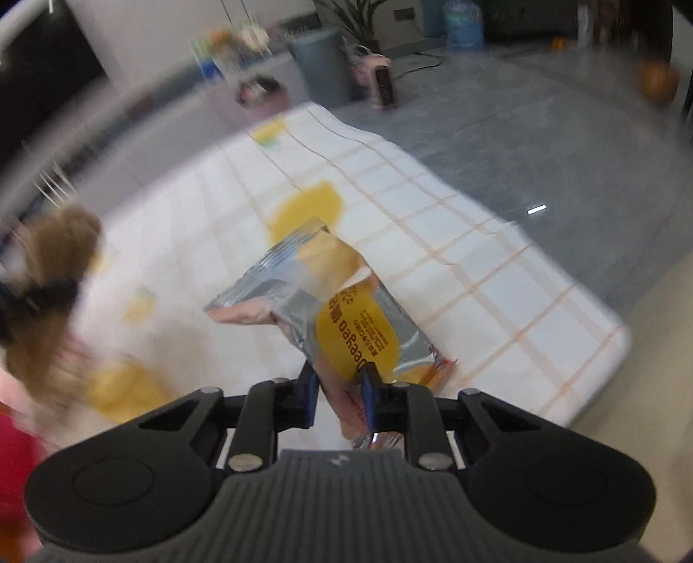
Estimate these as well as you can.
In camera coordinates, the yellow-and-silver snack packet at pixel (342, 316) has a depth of 12.0 cm.
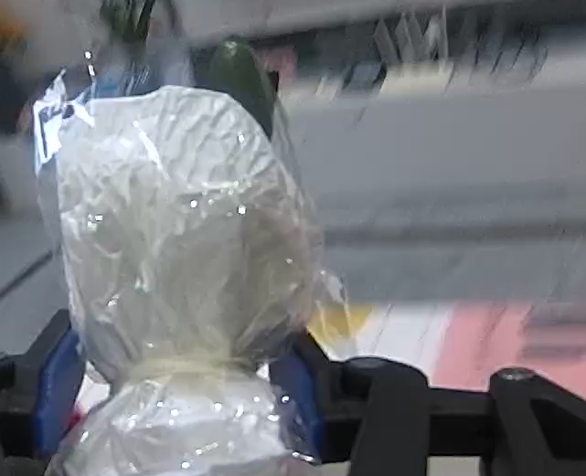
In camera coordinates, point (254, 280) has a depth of 11.5 cm.
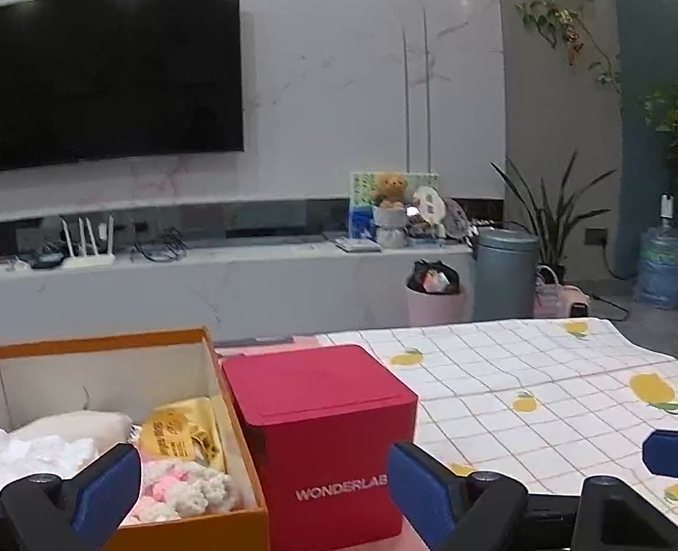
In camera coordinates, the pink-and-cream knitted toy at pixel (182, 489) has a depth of 31.5 cm.
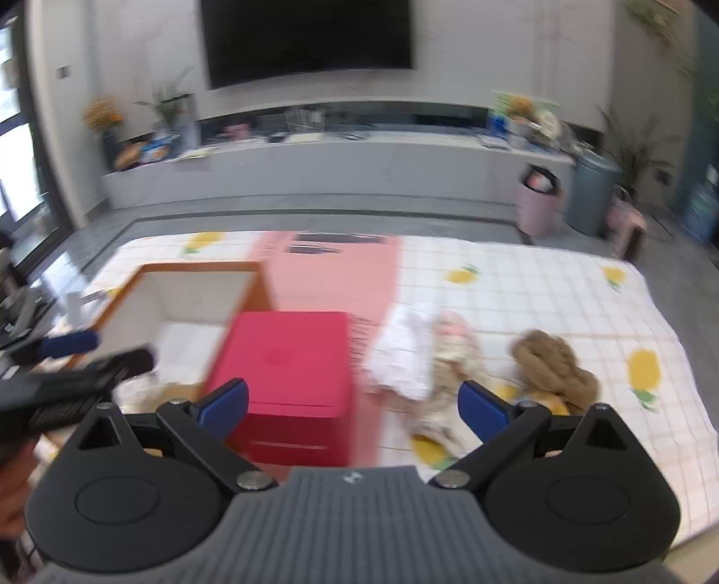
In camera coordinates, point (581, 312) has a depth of 47.1 cm.
